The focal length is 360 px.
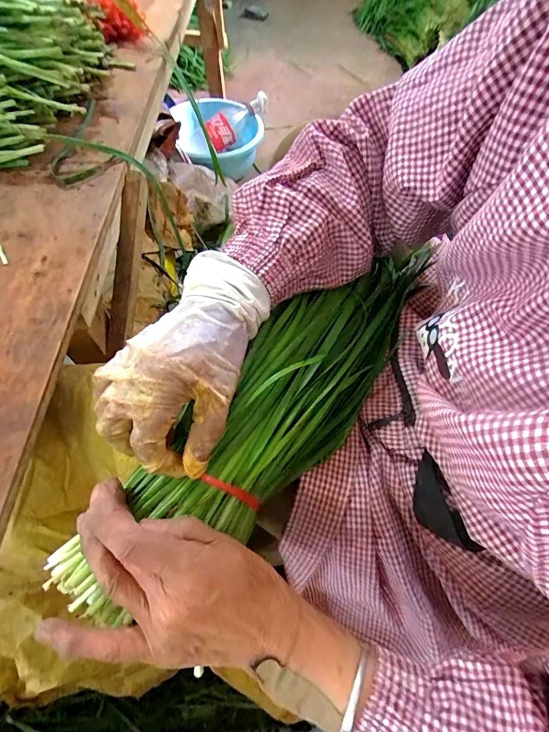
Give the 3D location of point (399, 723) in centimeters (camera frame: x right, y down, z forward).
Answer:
(6.5, 18.6, 19.0)

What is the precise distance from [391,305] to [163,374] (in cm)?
21.9

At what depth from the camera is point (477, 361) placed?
20.6 cm

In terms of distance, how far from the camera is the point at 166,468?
227mm

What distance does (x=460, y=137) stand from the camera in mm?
223

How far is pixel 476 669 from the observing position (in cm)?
20.6

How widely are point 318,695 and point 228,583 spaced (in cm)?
8.2

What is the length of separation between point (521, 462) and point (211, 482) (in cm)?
17.4

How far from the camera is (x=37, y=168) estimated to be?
0.401 metres

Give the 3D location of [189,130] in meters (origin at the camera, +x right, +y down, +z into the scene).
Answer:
(-0.272, -0.758, 1.162)

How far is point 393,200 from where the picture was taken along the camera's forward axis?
28.9 centimetres

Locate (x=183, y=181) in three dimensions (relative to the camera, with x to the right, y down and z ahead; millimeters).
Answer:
(-236, -481, 941)

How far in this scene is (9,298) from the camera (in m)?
0.318

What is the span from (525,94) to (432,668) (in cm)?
31.7

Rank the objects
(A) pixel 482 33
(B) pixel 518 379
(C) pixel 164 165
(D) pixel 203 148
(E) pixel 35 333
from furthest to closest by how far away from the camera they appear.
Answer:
1. (D) pixel 203 148
2. (C) pixel 164 165
3. (E) pixel 35 333
4. (A) pixel 482 33
5. (B) pixel 518 379

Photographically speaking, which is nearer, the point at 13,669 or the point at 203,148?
the point at 13,669

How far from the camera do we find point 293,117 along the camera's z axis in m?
1.416

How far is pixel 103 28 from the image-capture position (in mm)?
511

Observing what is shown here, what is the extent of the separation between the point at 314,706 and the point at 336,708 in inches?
0.54

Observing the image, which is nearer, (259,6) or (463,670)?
(463,670)

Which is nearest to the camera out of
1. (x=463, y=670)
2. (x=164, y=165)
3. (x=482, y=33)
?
(x=463, y=670)

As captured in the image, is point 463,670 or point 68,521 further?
point 68,521

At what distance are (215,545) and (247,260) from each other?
0.607ft
